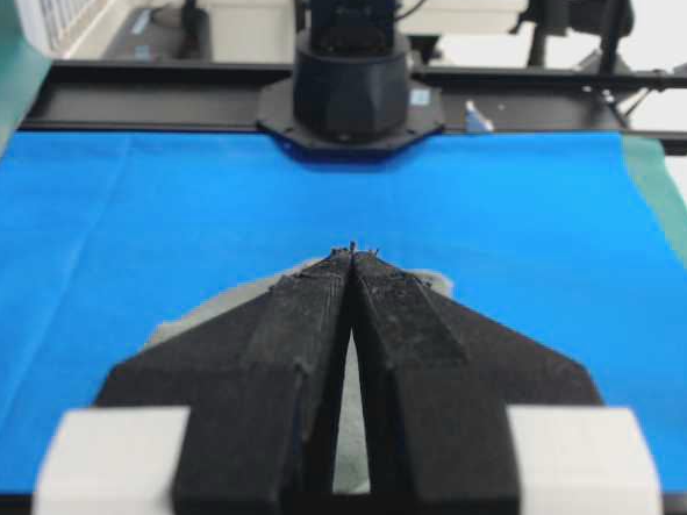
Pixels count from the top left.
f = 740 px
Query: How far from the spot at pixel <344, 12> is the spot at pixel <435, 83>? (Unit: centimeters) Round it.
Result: about 24 cm
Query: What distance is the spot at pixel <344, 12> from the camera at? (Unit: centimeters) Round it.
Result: about 67 cm
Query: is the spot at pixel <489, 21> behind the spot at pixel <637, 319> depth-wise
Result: yes
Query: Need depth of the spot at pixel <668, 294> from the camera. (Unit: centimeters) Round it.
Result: about 59 cm
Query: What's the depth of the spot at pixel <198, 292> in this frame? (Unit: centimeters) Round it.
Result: about 57 cm
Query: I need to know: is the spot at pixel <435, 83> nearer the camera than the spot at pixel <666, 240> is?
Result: no
